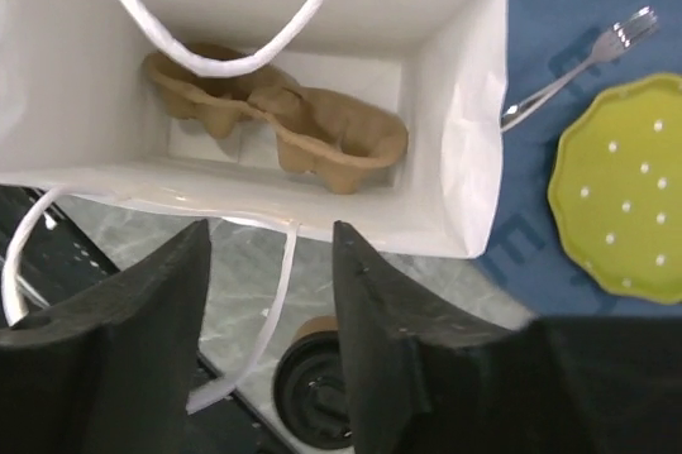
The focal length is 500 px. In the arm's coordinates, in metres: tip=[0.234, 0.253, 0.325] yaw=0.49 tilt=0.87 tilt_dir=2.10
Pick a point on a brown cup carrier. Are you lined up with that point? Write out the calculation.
Brown cup carrier: pixel (329, 148)
Where the gripper would land if lowered straight down: (302, 189)
Offset right in the image ≈ 0.022 m
Offset up in the image ≈ 0.033 m
Image right, in the arm's axes = (cos(yaw), sin(yaw)) = (cos(0.49), sin(0.49)) = (0.882, 0.471)
Image up, in the arm's axes = (-sin(yaw), cos(yaw)) = (-0.471, 0.882)
Move = offset right × image right + offset up × image up = 0.022 × (0.882, 0.471) + 0.033 × (-0.471, 0.882) = (0.004, 0.039) m
Goal = tip + move = (0.234, 0.253) + (0.004, 0.039) = (0.238, 0.292) m
Length of the move = √(0.004² + 0.039²) = 0.039 m
Lined up (within 0.02 m)? 0.039 ≥ 0.02, so no
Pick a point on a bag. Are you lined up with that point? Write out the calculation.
Bag: pixel (58, 111)
Where the gripper would land if lowered straight down: (302, 189)
Offset right in the image ≈ -0.128 m
Offset up in the image ≈ 0.050 m
Image right, in the arm's axes = (cos(yaw), sin(yaw)) = (cos(0.49), sin(0.49)) = (0.882, 0.471)
Image up, in the arm's axes = (-sin(yaw), cos(yaw)) = (-0.471, 0.882)
Move = offset right × image right + offset up × image up = -0.128 × (0.882, 0.471) + 0.050 × (-0.471, 0.882) = (-0.136, -0.016) m
Goal = tip + move = (0.234, 0.253) + (-0.136, -0.016) = (0.098, 0.237) m
Length of the move = √((-0.136)² + (-0.016)²) = 0.137 m
Lined up (within 0.02 m)? 0.137 ≥ 0.02, so no
